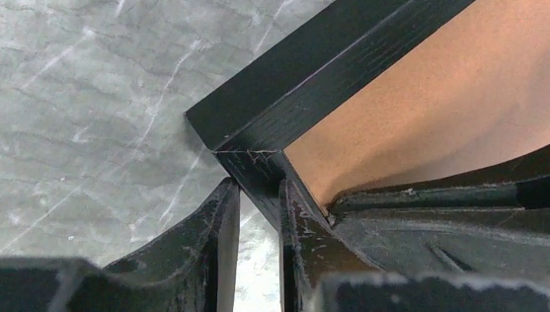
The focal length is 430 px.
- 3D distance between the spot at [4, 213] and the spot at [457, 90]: 18 cm
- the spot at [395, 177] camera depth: 19 cm
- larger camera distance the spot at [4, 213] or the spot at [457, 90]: The spot at [457, 90]
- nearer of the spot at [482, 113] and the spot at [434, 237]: The spot at [434, 237]
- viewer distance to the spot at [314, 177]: 17 cm
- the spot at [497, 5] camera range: 17 cm
